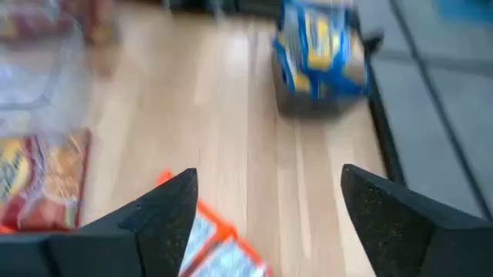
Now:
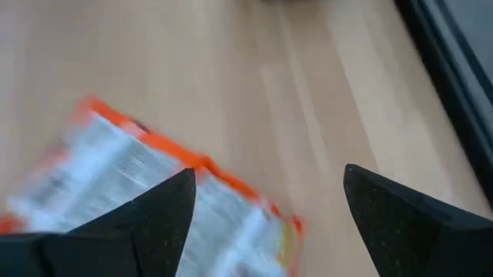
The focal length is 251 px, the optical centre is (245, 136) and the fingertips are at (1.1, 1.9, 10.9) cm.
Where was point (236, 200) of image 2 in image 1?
[247, 263]
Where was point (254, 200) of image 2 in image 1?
[258, 265]
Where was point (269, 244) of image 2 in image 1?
out of view
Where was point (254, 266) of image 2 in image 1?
out of view
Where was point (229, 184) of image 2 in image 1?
[244, 249]
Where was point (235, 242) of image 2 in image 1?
out of view
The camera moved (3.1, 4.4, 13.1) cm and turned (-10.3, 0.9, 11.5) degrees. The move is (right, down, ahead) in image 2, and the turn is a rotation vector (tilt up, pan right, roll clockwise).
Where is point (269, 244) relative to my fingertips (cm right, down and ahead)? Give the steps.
Match in image 1: out of view, so can't triangulate
Depth by eye ≈ 18.4 cm
Right of the camera = (x − centre x) × depth ÷ focal length = (269 − 245) × 18.4 ÷ 251 = 1.8 cm
Down from the camera = (y − centre y) × depth ÷ focal length = (244 − 136) × 18.4 ÷ 251 = 7.9 cm
From the fingertips = (right, down, depth) − fingertips = (1.8, 7.9, 18.4) − (1.1, 1.9, 10.9) = (0.7, 6.0, 7.5) cm
Between the fingers? no
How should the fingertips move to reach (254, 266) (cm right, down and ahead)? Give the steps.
Match in image 1: out of view, so can't triangulate
Depth by eye ≈ 17.2 cm
Right of the camera = (x − centre x) × depth ÷ focal length = (254 − 245) × 17.2 ÷ 251 = 0.6 cm
Down from the camera = (y − centre y) × depth ÷ focal length = (266 − 136) × 17.2 ÷ 251 = 8.9 cm
From the fingertips = (right, down, depth) − fingertips = (0.6, 8.9, 17.2) − (1.1, 1.9, 10.9) = (-0.5, 7.0, 6.3) cm
Between the fingers? no
